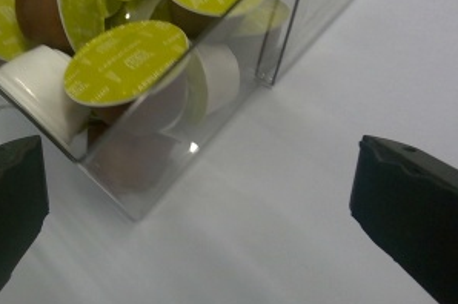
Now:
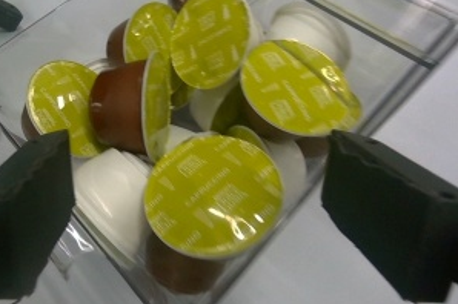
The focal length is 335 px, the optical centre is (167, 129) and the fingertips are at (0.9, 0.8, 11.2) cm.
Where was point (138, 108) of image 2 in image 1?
[54, 0]
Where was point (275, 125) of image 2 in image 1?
[189, 8]
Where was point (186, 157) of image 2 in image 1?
[105, 41]
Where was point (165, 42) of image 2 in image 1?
out of view
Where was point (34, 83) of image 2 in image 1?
out of view
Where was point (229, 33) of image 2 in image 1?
out of view
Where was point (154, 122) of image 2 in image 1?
[75, 16]
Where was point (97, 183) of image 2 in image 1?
[22, 72]
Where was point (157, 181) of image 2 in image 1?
[77, 62]
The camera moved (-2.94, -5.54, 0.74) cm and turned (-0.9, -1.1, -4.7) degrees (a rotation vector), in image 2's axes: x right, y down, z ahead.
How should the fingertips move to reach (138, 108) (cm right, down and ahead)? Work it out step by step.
In image 1: (54, 0)
Lens distortion: small
Without the rotation = (54, 0) rotated by (0.9, 1.1, 4.7) degrees = (72, -14)
Parallax in y = -14 - 108 = -122 px
Pixels from centre = -14 - 129 = -143 px
Depth = (focal length · move down - pixels from centre · move ahead) / parallax = (335 · (-5.54) - (-143) · 0.74) / (-122) = (-1855.9 - (-105.82)) / (-122) = -1750.08 / (-122) = 14.3 cm
Right of the camera = (x - centre x) · depth / focal length = (138 - 167) · 14.3 / 335 = -1.2 cm
Down from the camera = (y - centre y) · depth / focal length = (108 - 129) · 14.3 / 335 = -0.9 cm
From the fingertips = (right, down, depth) - fingertips = (-1.2, -0.9, 14.3) - (0.9, 0.8, 11.2) = (-2.1, -1.7, 3.1) cm
Between the fingers? no
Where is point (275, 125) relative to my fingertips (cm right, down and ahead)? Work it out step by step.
In image 1: (189, 8)
Lens distortion: small
Without the rotation = (189, 8) rotated by (0.9, 1.1, 4.7) degrees = (206, 4)
Parallax in y = 4 - 125 = -121 px
Pixels from centre = 4 - 129 = -125 px
Depth = (focal length · move down - pixels from centre · move ahead) / parallax = (335 · (-5.54) - (-125) · 0.74) / (-121) = (-1855.9 - (-92.5)) / (-121) = -1763.4 / (-121) = 14.6 cm
Right of the camera = (x - centre x) · depth / focal length = (275 - 167) · 14.6 / 335 = 4.7 cm
Down from the camera = (y - centre y) · depth / focal length = (125 - 129) · 14.6 / 335 = -0.2 cm
From the fingertips = (right, down, depth) - fingertips = (4.7, -0.2, 14.6) - (0.9, 0.8, 11.2) = (3.8, -1.0, 3.4) cm
Between the fingers? no
